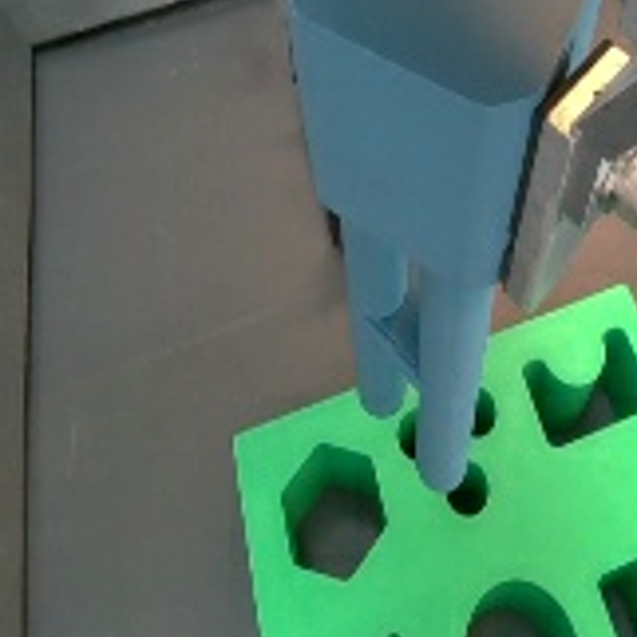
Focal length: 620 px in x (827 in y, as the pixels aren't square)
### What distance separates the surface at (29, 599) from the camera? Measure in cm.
approximately 36.6 cm

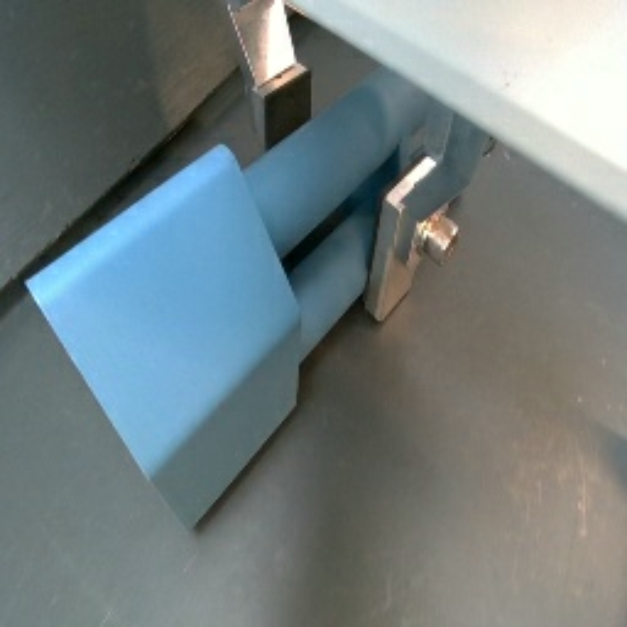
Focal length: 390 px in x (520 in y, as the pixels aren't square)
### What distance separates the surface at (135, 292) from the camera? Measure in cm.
approximately 7.9 cm

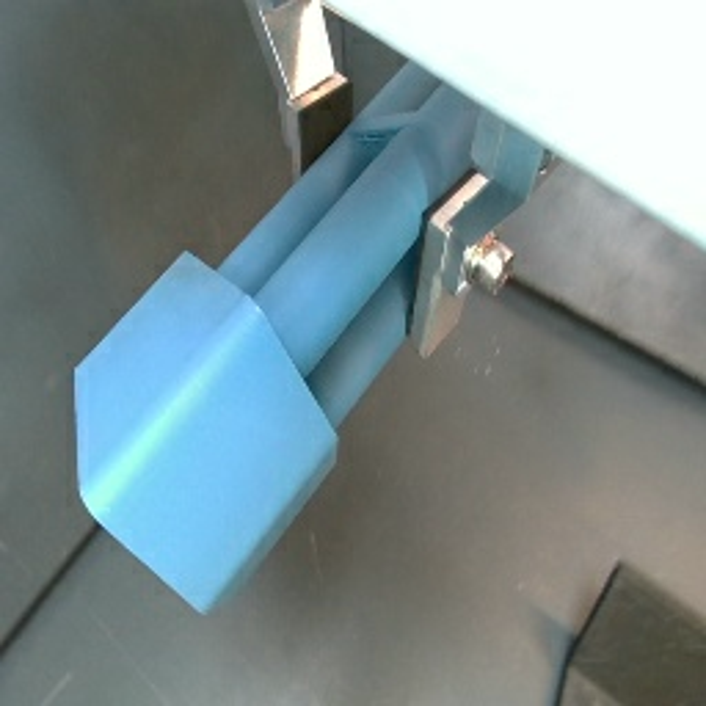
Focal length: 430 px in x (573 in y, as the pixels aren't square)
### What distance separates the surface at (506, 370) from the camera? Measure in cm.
approximately 25.7 cm

